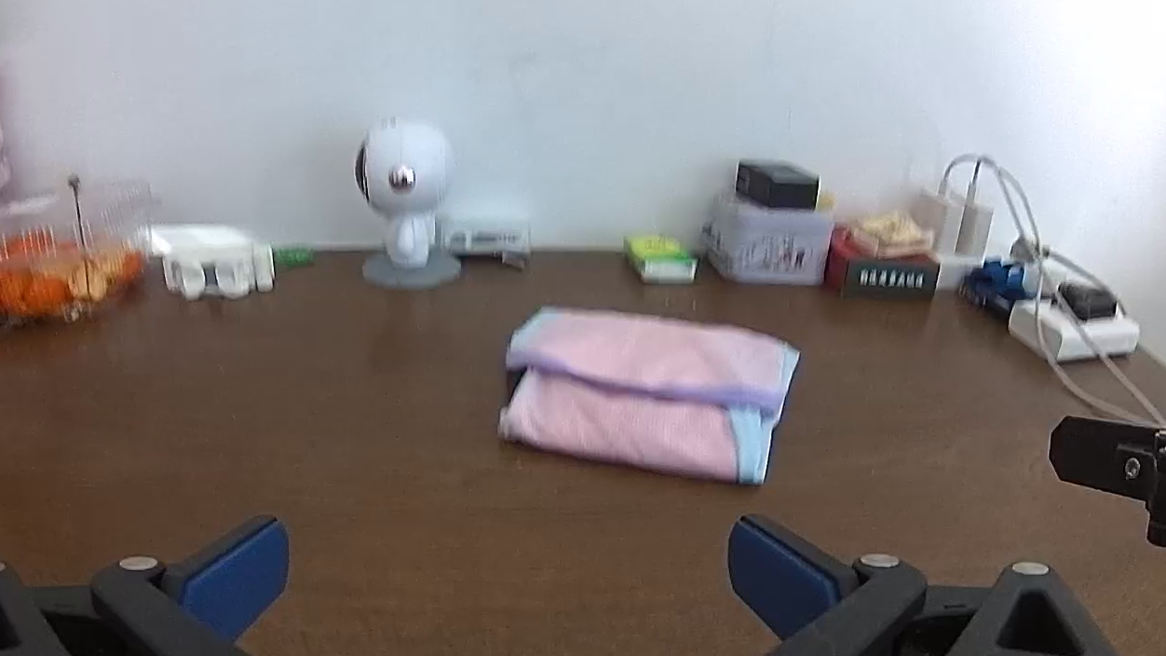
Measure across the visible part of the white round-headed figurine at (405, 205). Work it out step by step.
Physical span: about 13.7 cm
Opposite edges: (401, 120), (410, 285)
Span in pixels = sqrt((410 - 401)^2 + (285 - 120)^2) = 165 px
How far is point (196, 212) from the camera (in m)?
0.646
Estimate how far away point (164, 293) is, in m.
0.555
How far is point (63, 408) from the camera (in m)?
0.390
